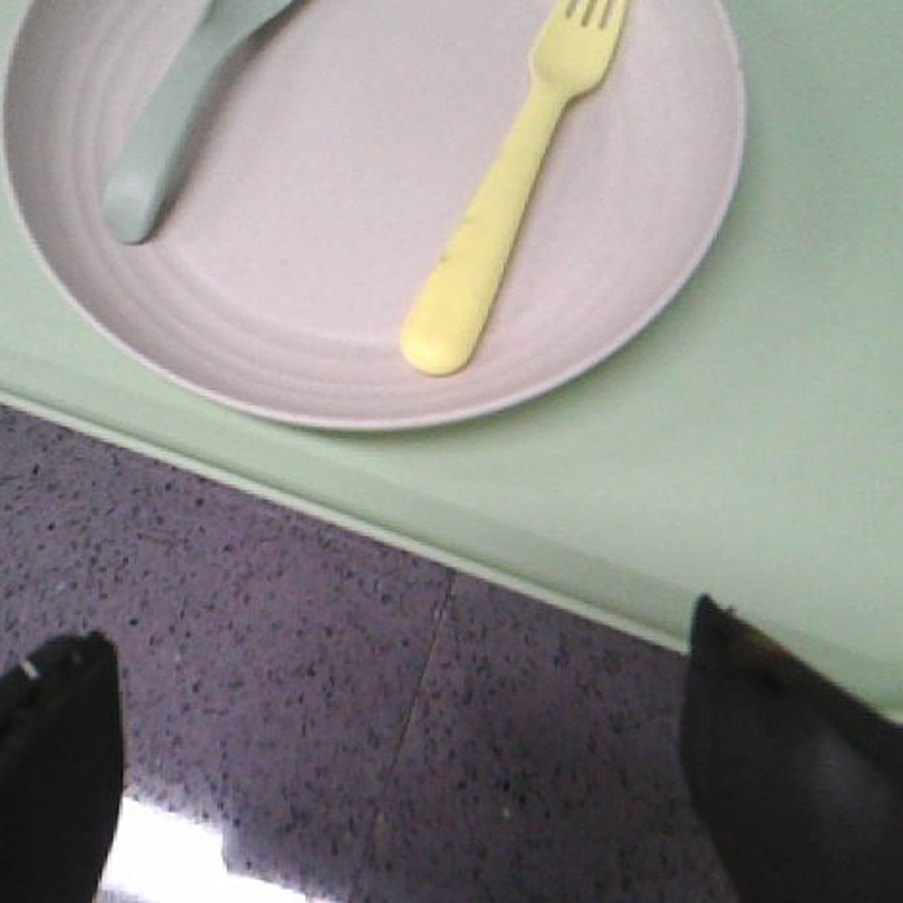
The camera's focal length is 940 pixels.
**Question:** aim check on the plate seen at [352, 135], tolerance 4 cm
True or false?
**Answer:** false

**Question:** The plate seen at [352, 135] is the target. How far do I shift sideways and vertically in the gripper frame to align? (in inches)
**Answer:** It's 0.5 in to the left and 2.2 in up.

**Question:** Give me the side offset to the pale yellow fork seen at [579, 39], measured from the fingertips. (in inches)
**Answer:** About 2.5 in to the right.

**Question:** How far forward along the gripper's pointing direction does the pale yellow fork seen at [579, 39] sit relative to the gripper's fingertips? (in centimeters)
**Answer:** The pale yellow fork seen at [579, 39]: 25.1 cm.

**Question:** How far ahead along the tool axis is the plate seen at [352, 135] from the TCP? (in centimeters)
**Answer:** About 23.3 cm along the axis.

